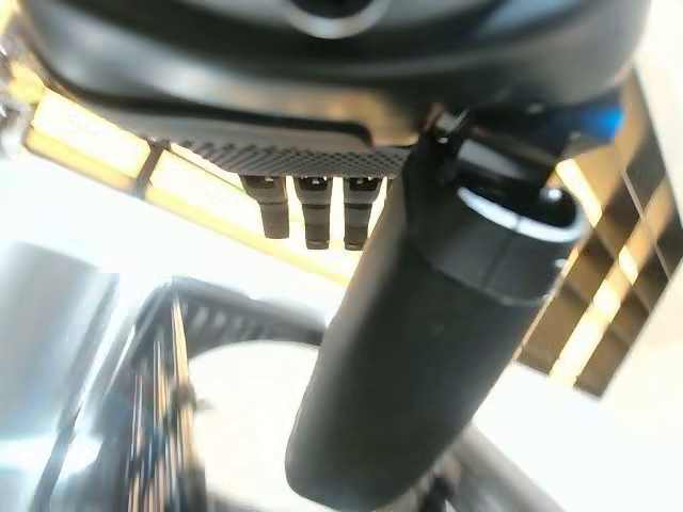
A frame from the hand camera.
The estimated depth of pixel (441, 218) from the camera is 5.3 centimeters.
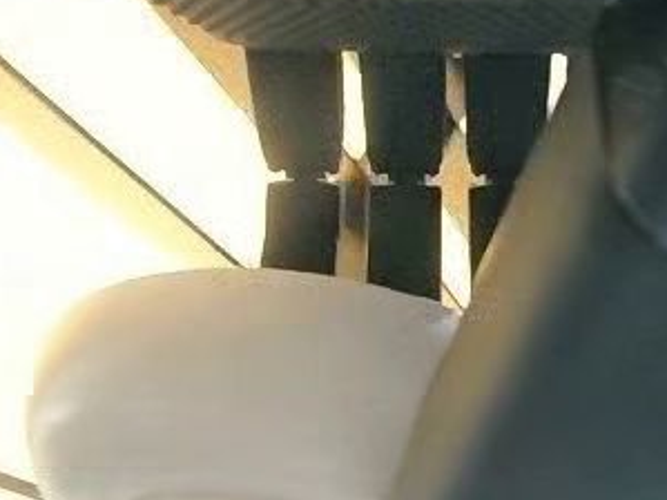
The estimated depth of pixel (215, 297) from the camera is 10.6 centimeters.
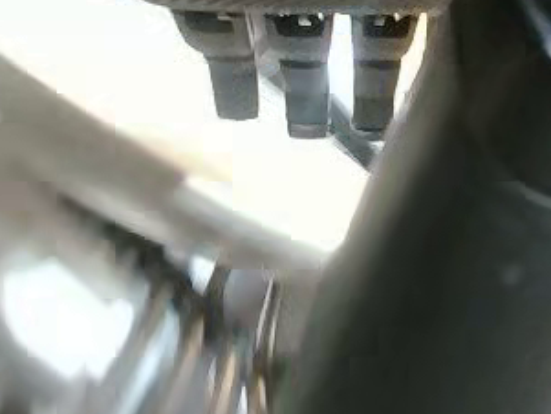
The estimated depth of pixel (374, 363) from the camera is 7.5 centimeters.
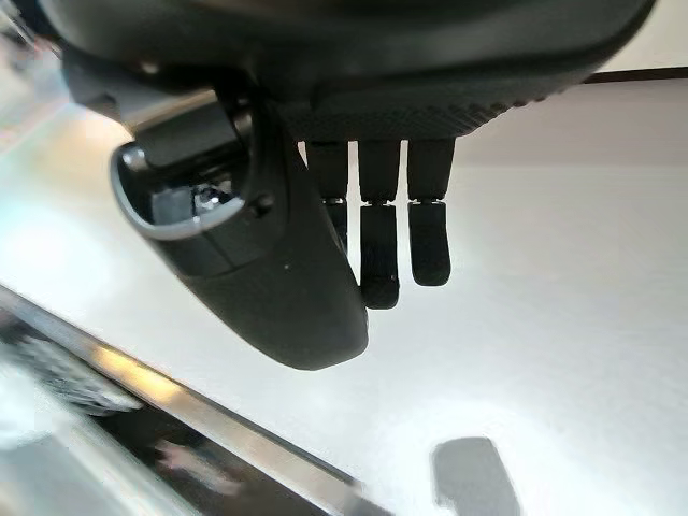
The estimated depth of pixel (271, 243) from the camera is 6.6 centimeters.
